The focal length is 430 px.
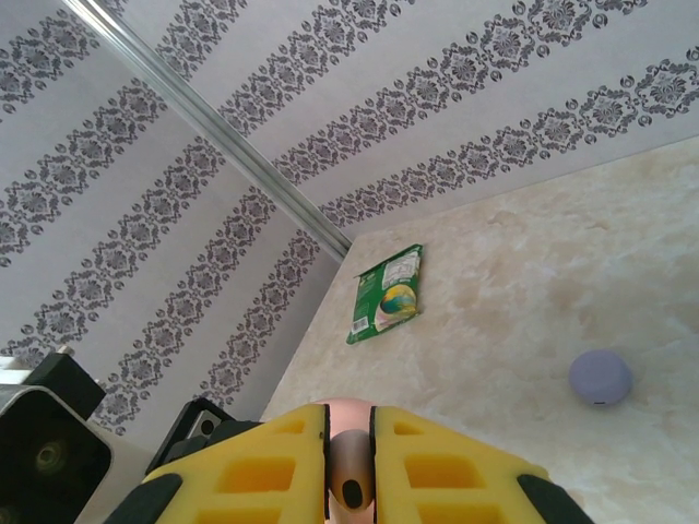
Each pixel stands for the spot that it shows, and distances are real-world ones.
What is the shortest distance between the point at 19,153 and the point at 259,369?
0.51m

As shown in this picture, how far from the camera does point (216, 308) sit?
0.78 m

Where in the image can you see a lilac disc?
(599, 378)

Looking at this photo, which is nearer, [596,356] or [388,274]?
[596,356]

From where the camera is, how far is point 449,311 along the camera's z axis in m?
0.58

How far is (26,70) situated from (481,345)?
2.485ft

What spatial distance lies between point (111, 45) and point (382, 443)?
0.86 meters

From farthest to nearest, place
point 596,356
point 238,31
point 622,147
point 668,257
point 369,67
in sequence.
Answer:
point 238,31, point 369,67, point 622,147, point 668,257, point 596,356

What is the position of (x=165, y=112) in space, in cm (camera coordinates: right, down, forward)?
(-33.0, -27.5, 76.3)

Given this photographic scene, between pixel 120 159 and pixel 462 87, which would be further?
pixel 120 159

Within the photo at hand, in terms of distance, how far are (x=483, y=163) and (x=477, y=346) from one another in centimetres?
28.6

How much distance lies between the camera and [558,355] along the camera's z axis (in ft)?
1.41

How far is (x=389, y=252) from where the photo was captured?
79.8 centimetres

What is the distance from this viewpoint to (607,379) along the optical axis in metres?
0.36

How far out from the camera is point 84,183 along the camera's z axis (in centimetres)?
66.5

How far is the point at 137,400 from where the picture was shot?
0.67m

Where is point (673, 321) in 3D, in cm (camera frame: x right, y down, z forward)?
(28.5, 4.8, 37.4)

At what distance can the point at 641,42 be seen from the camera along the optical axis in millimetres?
438
